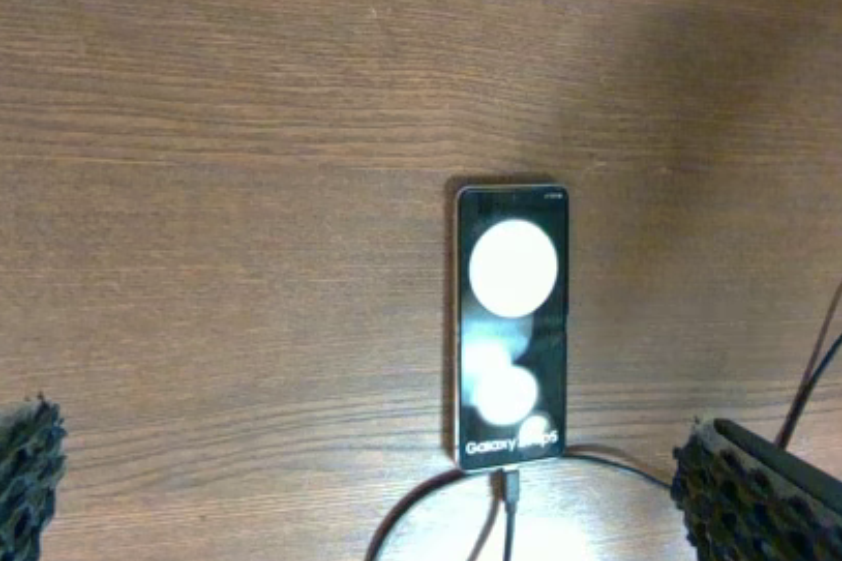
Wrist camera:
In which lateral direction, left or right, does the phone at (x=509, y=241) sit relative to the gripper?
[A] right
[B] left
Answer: [A]
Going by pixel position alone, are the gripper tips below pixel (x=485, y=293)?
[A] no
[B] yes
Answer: [B]
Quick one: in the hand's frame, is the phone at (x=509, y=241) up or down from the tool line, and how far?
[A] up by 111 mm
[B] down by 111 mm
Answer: [B]
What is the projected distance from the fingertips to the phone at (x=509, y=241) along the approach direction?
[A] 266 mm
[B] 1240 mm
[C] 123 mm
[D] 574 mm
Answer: [A]
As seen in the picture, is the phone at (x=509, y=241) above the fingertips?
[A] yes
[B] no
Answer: [A]
